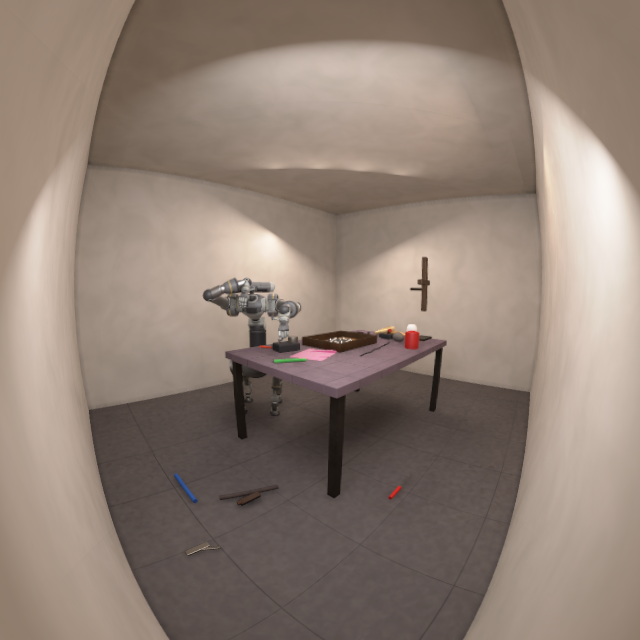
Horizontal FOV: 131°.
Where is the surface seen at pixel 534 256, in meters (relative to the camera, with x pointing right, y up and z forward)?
(2.611, 0.773, 2.634)

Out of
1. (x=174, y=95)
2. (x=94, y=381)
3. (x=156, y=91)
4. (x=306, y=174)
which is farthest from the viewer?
(x=306, y=174)

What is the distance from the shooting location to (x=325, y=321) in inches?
183.67

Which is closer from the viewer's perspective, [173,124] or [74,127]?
[74,127]

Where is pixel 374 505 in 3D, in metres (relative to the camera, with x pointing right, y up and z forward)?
(0.305, -1.036, 1.300)

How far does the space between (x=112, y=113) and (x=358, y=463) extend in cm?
308.9

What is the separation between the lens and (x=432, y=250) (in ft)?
11.738

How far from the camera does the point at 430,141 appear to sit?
1929 mm

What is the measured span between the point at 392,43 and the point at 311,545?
2.534 meters

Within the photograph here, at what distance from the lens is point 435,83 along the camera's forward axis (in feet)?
3.861

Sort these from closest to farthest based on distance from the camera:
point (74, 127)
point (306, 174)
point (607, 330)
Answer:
point (607, 330), point (74, 127), point (306, 174)

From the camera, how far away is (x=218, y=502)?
1.267 meters

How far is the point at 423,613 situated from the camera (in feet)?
1.896

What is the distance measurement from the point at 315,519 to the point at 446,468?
966 mm

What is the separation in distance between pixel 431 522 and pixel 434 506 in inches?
5.37

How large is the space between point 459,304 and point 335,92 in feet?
9.648

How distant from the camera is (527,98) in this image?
1.031 m

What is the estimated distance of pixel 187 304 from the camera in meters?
2.896

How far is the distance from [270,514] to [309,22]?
8.243ft

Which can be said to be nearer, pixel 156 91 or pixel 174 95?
pixel 156 91

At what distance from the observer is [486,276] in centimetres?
309.8

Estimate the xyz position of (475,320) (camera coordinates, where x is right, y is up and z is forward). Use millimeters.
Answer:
(2024, -7, 3246)

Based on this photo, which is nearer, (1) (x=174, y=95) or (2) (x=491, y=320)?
(1) (x=174, y=95)
